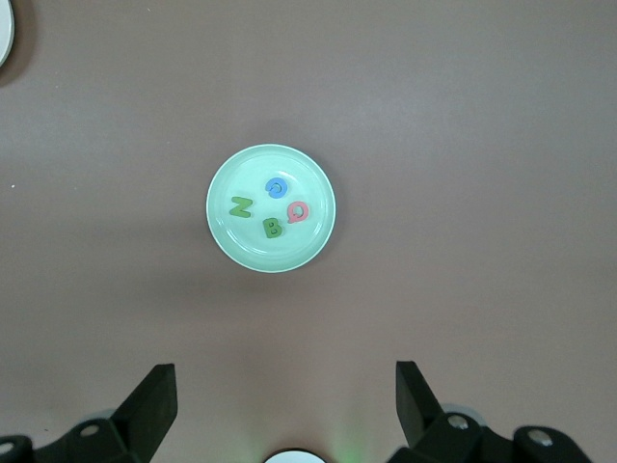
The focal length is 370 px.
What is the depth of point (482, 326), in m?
0.627
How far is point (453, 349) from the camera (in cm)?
63.6
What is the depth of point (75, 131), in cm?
58.0
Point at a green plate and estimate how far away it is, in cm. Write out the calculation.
Location: (271, 204)
Edge pixels: (206, 208), (335, 208)
Size in pixels = 335 - 206 = 129 px
Real size ≈ 19.7 cm
Distance from the camera = focal length · real size / size in pixels = 370 · 19.7 / 129 = 56.5 cm
